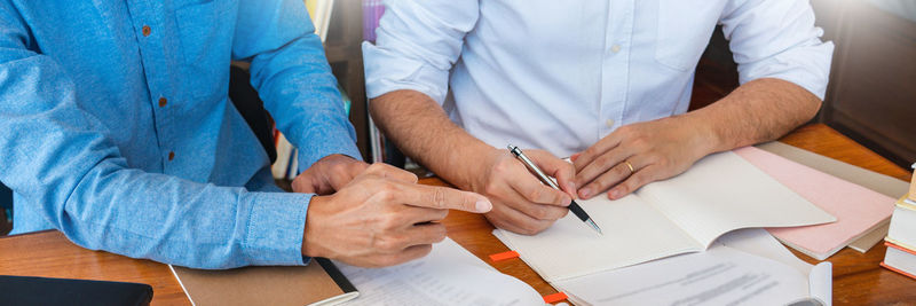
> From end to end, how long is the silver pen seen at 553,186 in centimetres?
13.4
